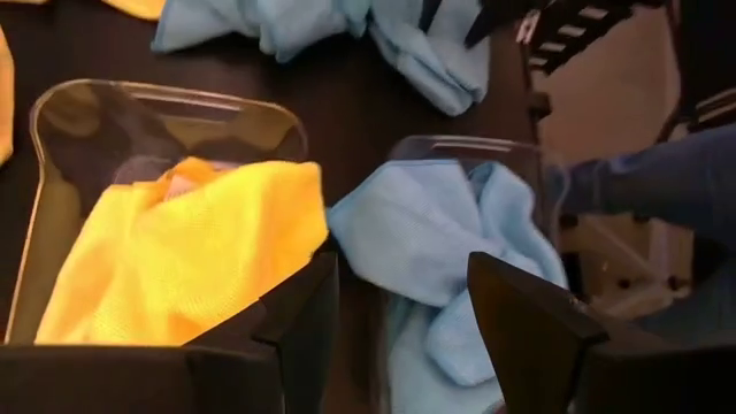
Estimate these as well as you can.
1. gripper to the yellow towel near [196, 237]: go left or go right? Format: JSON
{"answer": "left"}
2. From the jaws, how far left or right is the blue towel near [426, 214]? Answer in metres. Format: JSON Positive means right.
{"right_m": 0.029}
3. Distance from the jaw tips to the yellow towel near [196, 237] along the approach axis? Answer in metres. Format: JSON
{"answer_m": 0.099}
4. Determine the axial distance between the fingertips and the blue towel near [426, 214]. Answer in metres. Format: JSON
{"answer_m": 0.156}
